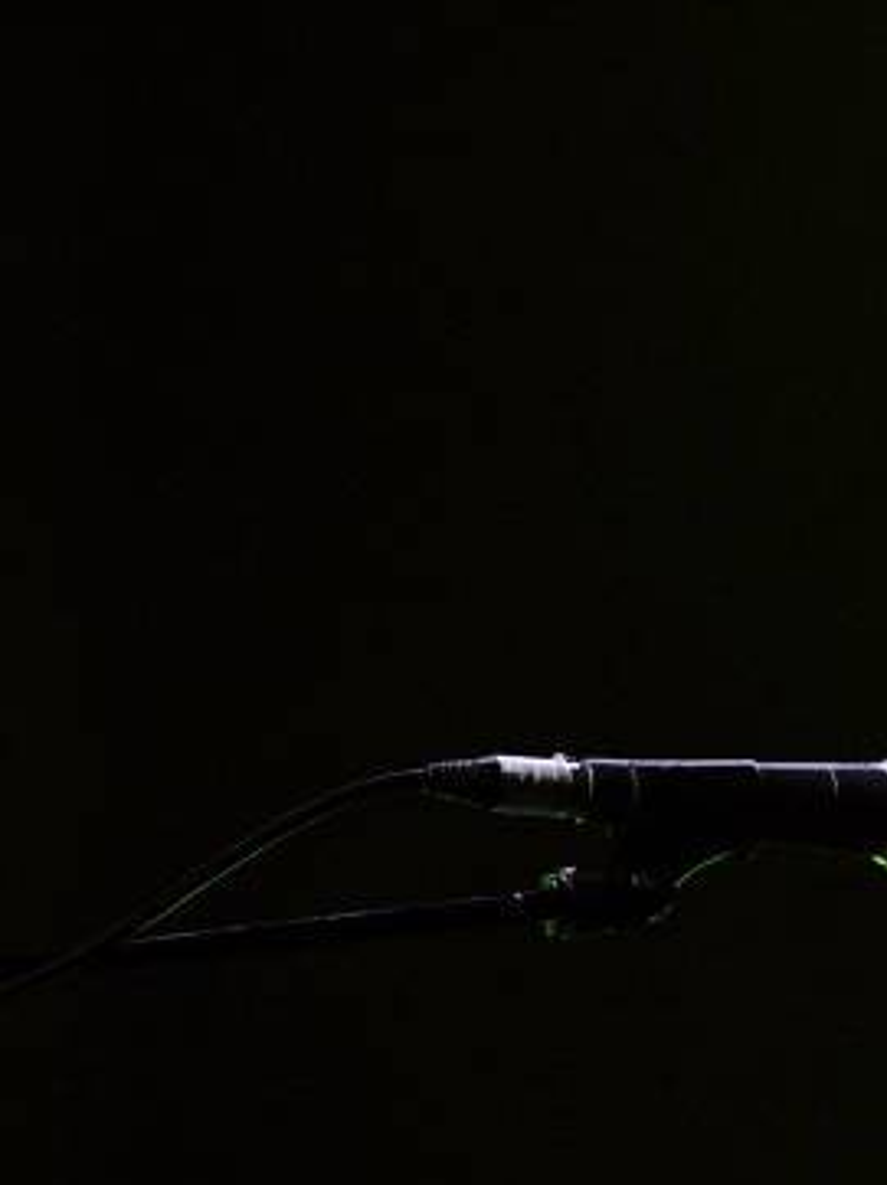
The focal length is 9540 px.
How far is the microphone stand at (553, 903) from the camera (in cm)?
351.8
